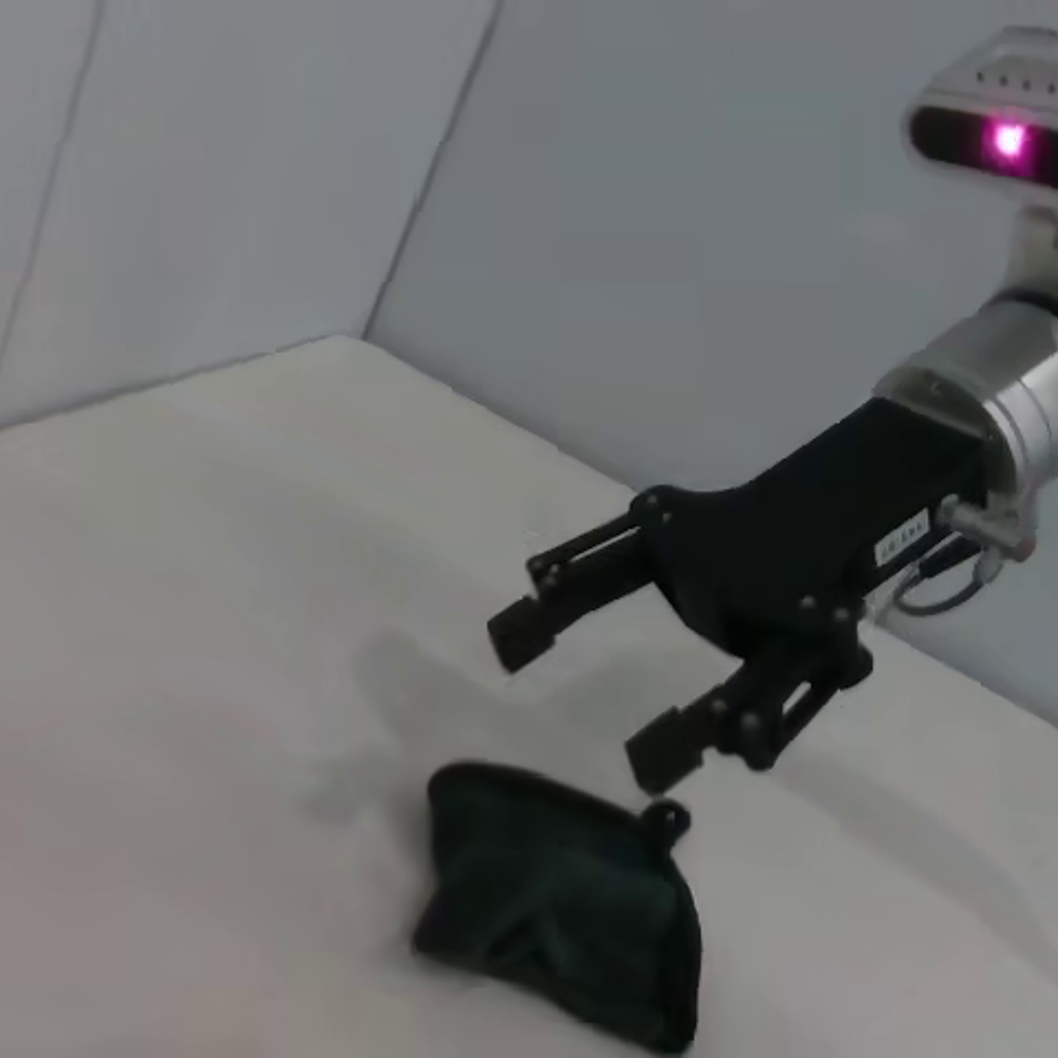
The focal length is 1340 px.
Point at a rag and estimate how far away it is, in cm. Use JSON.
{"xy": [560, 929], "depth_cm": 43.6}
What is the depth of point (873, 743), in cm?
70.4
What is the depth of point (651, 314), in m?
0.827
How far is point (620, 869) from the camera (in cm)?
46.8
